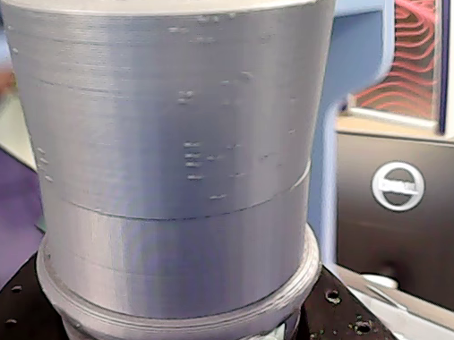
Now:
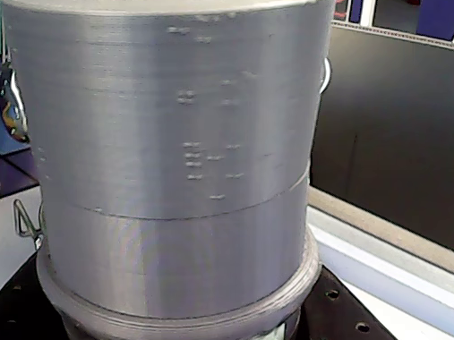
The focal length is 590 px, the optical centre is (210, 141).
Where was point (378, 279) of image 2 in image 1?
out of view
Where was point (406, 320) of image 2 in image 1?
out of view
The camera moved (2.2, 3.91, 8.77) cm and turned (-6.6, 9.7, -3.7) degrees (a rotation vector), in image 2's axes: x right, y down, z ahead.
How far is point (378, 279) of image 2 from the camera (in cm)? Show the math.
Match in image 1: out of view, so can't triangulate
Depth by eye ≈ 24.0 cm
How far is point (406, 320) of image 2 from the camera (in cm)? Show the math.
Match in image 1: out of view, so can't triangulate
Depth by eye ≈ 23.1 cm
